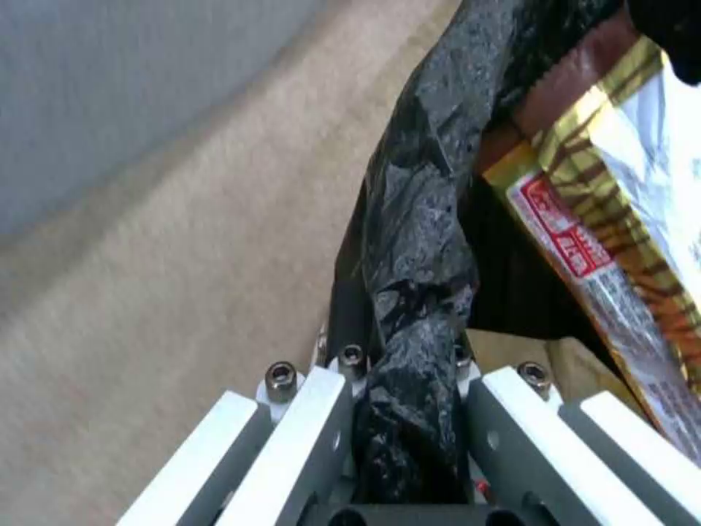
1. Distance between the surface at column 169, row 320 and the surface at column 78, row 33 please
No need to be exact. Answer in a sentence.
Measured point to point, the surface at column 169, row 320 and the surface at column 78, row 33 are 21 cm apart.
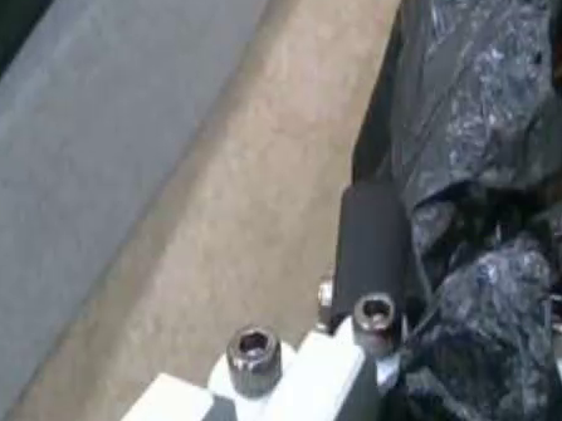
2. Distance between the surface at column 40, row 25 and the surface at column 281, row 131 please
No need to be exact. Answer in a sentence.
Measured point to point, the surface at column 40, row 25 and the surface at column 281, row 131 are 24 cm apart.
